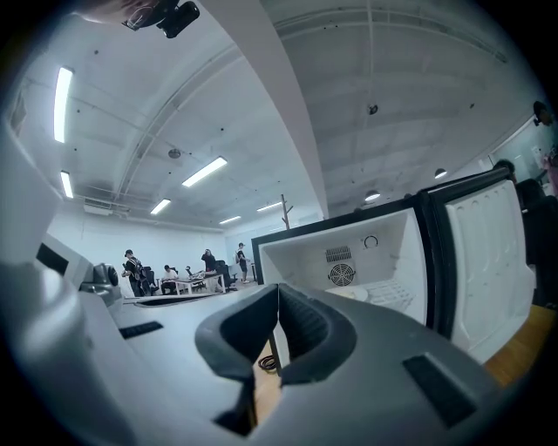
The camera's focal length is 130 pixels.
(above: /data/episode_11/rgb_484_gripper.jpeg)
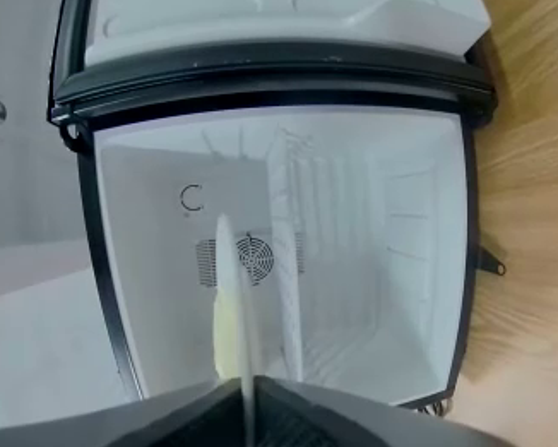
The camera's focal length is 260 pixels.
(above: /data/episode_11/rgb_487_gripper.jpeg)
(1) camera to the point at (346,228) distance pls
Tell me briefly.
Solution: About 1.6 ft.
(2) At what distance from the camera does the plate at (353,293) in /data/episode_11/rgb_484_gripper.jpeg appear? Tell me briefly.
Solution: Its depth is about 1.1 ft.
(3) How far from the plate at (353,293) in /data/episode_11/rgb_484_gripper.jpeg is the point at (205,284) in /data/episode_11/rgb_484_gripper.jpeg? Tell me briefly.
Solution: The distance is about 14.8 ft.
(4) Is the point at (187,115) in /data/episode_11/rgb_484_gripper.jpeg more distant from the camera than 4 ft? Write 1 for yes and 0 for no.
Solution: 1
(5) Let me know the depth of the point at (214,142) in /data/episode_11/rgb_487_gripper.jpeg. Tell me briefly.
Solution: Depth: 1.0 ft.
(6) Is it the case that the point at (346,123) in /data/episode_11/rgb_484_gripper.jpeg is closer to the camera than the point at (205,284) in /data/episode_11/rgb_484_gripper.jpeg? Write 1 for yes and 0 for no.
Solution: 1
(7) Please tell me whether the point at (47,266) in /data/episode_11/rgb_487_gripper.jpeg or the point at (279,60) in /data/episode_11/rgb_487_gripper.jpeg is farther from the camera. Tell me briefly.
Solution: the point at (47,266) in /data/episode_11/rgb_487_gripper.jpeg
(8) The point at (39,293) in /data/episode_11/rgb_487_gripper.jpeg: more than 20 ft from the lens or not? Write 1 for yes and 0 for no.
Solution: 0
